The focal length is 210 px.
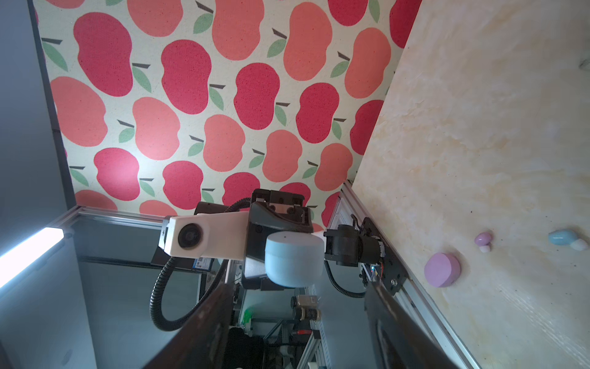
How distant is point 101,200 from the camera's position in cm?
72.1

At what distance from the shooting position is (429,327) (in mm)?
373

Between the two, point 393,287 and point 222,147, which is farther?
point 222,147

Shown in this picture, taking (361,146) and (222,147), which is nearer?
(222,147)

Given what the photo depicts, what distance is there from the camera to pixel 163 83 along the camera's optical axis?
1.949 ft

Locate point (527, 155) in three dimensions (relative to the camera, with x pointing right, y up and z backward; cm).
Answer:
(31.5, 2.8, -28.1)

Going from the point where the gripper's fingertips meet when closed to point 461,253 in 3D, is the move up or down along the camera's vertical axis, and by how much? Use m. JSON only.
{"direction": "down", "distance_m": 0.067}

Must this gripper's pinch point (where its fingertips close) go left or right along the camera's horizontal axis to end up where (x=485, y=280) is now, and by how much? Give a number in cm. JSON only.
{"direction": "right", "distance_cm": 27.8}

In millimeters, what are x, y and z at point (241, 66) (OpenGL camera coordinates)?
(-163, 305, -608)

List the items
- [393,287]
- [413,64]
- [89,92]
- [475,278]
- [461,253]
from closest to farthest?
1. [475,278]
2. [461,253]
3. [393,287]
4. [413,64]
5. [89,92]

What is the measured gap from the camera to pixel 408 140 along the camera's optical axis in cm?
50.8

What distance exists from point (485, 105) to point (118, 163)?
3.144 feet

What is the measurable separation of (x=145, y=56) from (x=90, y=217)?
556 mm

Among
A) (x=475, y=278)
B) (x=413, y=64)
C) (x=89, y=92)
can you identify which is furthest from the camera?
(x=89, y=92)

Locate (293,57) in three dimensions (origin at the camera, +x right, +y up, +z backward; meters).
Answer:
(-0.010, 0.335, -0.619)

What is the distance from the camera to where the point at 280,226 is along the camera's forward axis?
6.47 inches

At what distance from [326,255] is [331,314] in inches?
15.26

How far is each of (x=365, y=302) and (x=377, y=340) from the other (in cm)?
2.0

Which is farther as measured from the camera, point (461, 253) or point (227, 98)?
point (227, 98)

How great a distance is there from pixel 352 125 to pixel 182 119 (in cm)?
55.5

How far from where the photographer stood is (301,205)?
238 millimetres

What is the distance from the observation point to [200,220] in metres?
0.177

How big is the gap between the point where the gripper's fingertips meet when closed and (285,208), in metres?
0.124

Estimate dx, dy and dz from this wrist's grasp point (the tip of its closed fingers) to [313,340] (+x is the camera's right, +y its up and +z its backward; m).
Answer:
(0.064, -0.537, -0.704)

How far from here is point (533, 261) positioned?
0.847 ft

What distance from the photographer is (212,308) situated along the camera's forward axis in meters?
0.080

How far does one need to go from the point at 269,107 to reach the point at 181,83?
0.860ft
